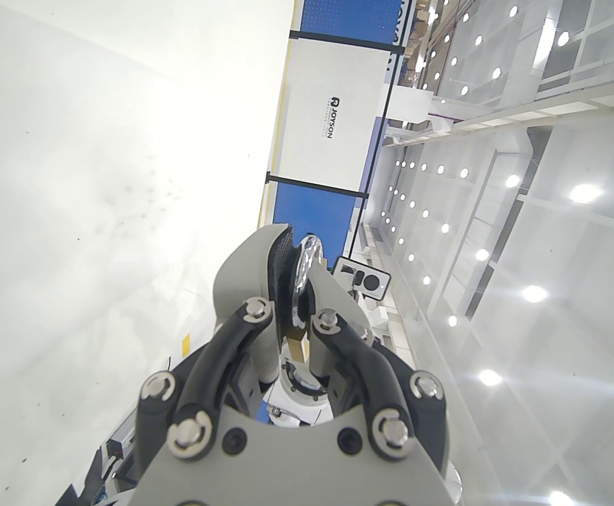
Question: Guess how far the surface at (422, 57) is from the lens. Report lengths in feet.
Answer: Approx. 34.4 feet.

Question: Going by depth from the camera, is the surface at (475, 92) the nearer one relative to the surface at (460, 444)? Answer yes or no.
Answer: No.

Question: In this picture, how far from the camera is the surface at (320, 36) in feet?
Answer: Approx. 8.2 feet.

